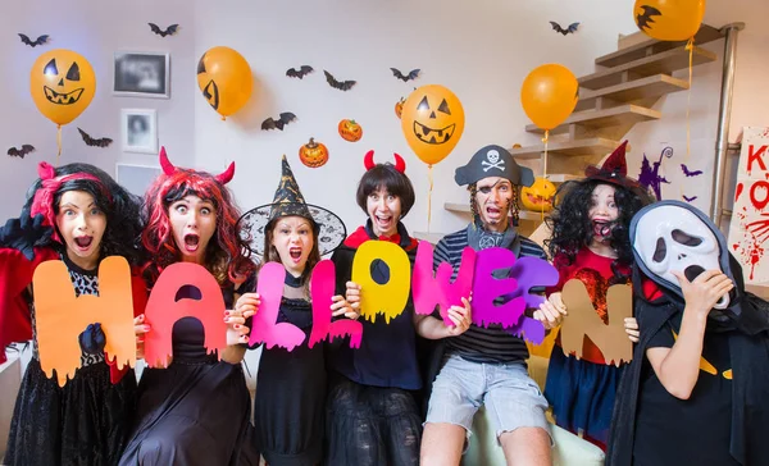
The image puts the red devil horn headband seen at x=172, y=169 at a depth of 1.40 meters.
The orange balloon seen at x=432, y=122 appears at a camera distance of 2.21 meters.
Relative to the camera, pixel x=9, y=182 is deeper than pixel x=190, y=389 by 1.24 meters.
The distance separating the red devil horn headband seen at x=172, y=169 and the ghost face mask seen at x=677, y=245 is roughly 1.21 meters.
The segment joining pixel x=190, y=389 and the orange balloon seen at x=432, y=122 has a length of 1.38 meters.
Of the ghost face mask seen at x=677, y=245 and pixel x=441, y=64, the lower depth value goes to the ghost face mask seen at x=677, y=245.
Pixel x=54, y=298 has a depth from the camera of 1.16 meters.
